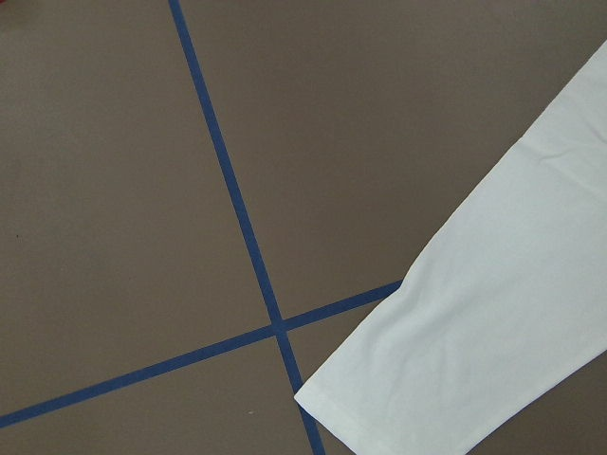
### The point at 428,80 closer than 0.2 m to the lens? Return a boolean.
False

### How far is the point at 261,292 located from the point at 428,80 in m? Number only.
0.245

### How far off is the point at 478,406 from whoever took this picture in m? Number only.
0.364

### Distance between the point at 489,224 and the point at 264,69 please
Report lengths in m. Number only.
0.250

